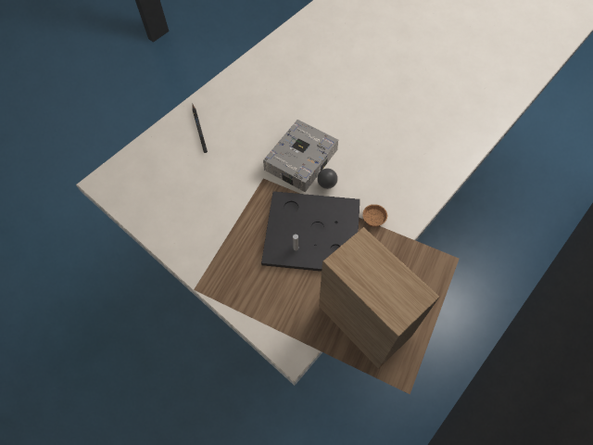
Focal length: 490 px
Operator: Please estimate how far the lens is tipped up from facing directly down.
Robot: approx. 29 deg
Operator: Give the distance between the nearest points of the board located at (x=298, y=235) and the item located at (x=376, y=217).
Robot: approx. 0.7 cm
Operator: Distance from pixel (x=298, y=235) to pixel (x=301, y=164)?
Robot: approx. 15.6 cm
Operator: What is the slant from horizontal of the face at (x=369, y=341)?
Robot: approx. 90 deg
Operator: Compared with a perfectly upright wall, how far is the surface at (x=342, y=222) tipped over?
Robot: approx. 89 deg
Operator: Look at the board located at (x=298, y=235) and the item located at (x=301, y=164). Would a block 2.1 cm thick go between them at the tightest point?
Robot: nope
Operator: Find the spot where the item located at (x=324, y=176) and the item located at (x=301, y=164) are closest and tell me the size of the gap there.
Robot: approx. 0.6 cm
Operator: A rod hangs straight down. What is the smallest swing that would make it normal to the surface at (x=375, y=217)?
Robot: approx. 0 deg
